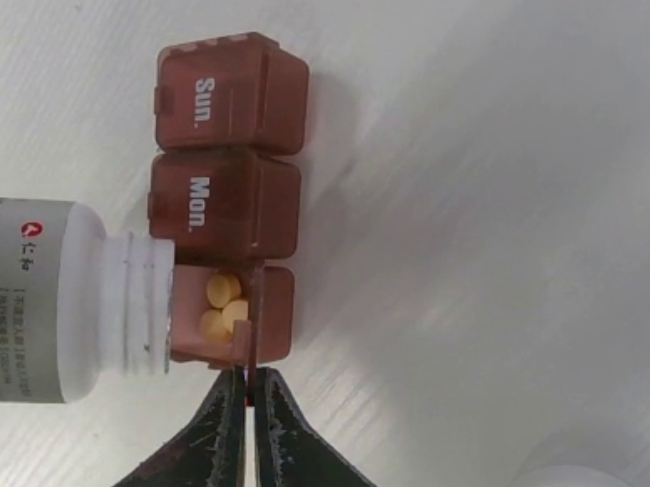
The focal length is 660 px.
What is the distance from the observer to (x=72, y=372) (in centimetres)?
14.2

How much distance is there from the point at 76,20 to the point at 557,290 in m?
0.175

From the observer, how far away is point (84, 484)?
213 millimetres

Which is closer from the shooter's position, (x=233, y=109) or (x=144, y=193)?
(x=233, y=109)

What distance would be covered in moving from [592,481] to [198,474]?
0.111m

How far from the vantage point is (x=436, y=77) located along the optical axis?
0.574 feet

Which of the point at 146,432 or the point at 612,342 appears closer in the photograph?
the point at 612,342

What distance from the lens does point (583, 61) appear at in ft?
0.532

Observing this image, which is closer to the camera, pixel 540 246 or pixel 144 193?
pixel 540 246

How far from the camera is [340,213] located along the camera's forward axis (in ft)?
0.601

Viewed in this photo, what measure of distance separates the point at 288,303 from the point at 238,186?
35 millimetres

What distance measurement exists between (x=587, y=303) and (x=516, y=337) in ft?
0.059

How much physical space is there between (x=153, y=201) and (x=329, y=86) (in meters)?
0.058

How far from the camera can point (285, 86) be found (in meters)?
0.174

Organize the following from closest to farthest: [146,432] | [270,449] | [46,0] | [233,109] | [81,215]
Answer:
[270,449] < [81,215] < [233,109] < [146,432] < [46,0]

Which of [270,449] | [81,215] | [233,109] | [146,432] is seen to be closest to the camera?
[270,449]

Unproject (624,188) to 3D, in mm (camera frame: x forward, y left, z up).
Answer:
(158, -68, 12)

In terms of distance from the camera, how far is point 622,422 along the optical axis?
0.155 m

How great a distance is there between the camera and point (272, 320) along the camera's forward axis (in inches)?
6.74

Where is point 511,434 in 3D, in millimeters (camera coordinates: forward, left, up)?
(164, -46, -48)

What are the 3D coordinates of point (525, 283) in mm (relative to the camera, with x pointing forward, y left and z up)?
(165, -49, -10)

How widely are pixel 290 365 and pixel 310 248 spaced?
0.034 meters

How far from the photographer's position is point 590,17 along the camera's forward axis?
16.2cm
